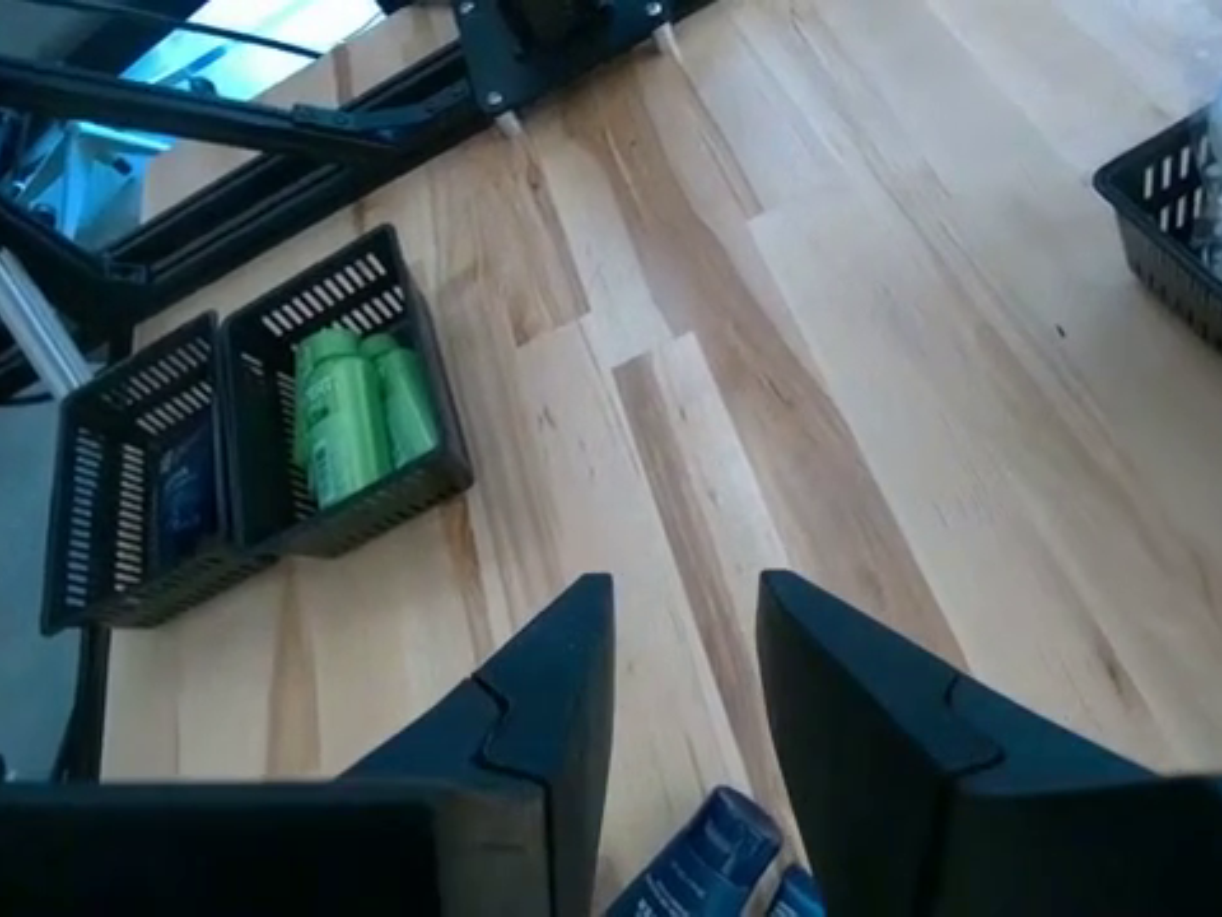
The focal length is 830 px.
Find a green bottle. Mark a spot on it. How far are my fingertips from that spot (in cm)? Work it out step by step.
Where the fingertips would meet: at (700, 600), depth ~ 10.9 cm
Green bottle: at (344, 431), depth ~ 38.8 cm
Forward = object depth - fingertip depth = 38.8 - 10.9 = 27.9 cm
Right of the fingertips ~ -14.0 cm
Down from the fingertips ~ -3.2 cm
Distance = sqrt(forward**2 + right**2 + down**2) = sqrt(27.9**2 + (-14.0)**2 + (-3.2)**2) = 31.4 cm
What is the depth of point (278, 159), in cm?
56.0
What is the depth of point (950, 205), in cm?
37.2
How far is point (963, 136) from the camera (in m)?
0.39
